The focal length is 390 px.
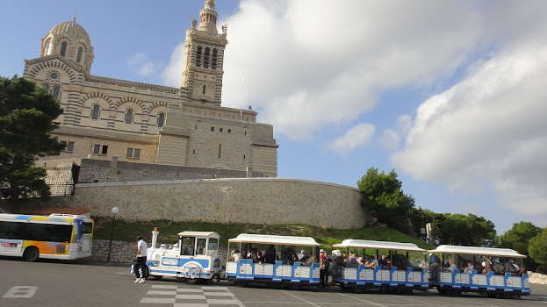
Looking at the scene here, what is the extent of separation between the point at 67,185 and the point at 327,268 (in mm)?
18557

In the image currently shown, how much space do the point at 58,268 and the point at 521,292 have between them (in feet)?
60.2

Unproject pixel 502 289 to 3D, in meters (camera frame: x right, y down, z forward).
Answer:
(9.30, 5.50, 15.79)

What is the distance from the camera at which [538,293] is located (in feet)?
61.2

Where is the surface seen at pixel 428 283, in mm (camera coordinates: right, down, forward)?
(6408, 5376, 16047)

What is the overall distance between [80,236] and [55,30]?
4505cm

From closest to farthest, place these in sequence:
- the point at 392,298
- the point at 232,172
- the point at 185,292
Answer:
the point at 185,292 → the point at 392,298 → the point at 232,172

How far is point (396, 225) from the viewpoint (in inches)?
1338

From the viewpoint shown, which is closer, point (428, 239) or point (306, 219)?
point (306, 219)

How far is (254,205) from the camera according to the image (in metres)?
28.0

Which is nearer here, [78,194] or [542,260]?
[78,194]

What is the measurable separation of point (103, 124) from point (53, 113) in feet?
75.2

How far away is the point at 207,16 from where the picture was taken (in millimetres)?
63170

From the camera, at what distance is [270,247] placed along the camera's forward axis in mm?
14664

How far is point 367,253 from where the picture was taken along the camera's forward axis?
15.6 meters

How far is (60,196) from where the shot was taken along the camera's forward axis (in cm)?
2470

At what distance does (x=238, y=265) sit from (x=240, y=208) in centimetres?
1346

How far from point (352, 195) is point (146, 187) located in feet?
55.8

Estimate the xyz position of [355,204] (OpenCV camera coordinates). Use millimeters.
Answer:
(7023, 4418, 33434)

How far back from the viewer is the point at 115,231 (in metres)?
22.9

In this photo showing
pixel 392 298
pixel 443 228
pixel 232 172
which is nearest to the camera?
pixel 392 298

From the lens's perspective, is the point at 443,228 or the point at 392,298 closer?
the point at 392,298

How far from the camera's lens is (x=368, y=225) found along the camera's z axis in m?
34.2
